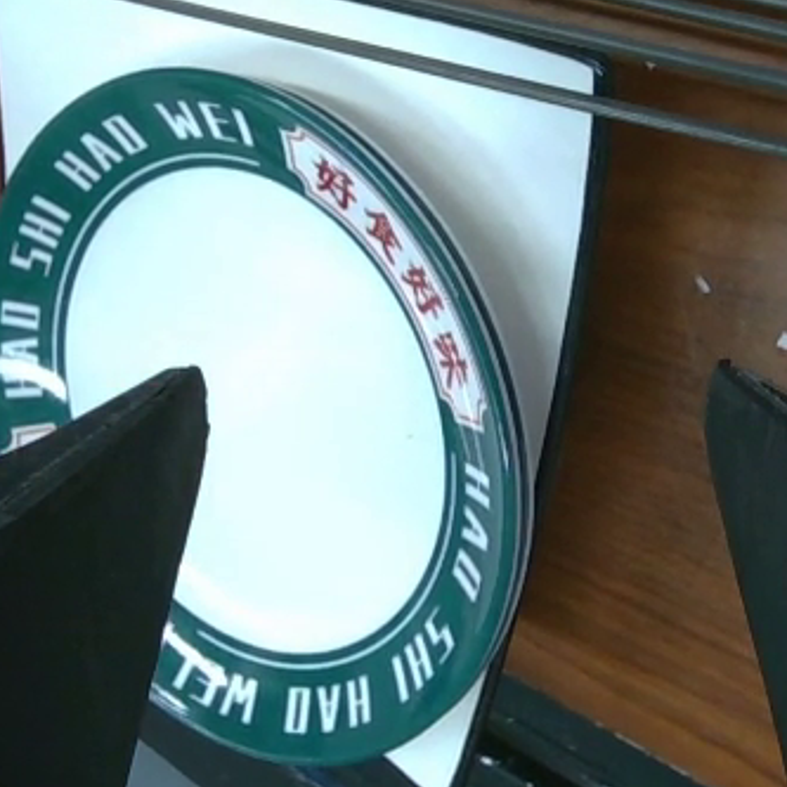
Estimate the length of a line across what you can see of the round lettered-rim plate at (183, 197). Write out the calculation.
Physical size ~ 19.5 cm
Opposite edges: (67, 106), (454, 703)
Size in the image = sqrt((454 - 67)**2 + (703 - 106)**2) = 711 px
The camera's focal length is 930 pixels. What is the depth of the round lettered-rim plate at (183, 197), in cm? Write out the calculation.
Depth = focal length * physical size / size in the image = 930 * 19.5 / 711 = 25.5 cm
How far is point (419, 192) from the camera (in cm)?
22.0
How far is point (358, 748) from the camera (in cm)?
25.4
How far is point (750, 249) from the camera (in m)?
0.26
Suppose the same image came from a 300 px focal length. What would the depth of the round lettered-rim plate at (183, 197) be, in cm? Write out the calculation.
Depth = focal length * physical size / size in the image = 300 * 19.5 / 711 = 8.2 cm
